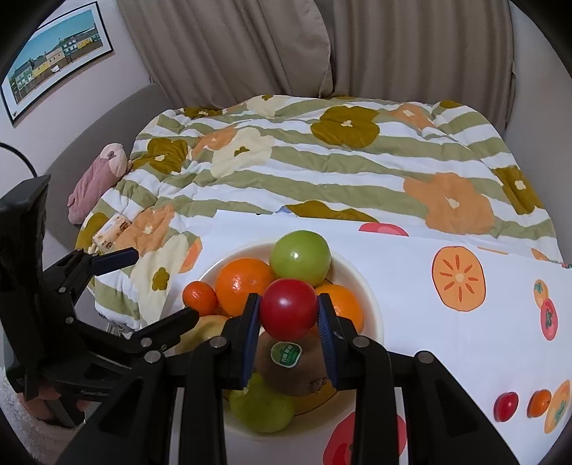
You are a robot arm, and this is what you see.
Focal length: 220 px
Vertical direction in the photo, the green sticker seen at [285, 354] to the cream ceramic fruit bowl seen at [342, 273]: up.
the small round red tomato seen at [289, 302] is the destination; in depth from the camera, the cream ceramic fruit bowl seen at [342, 273] goes closer
the green sticker is the destination; in depth from the camera, the cream ceramic fruit bowl seen at [342, 273] goes closer
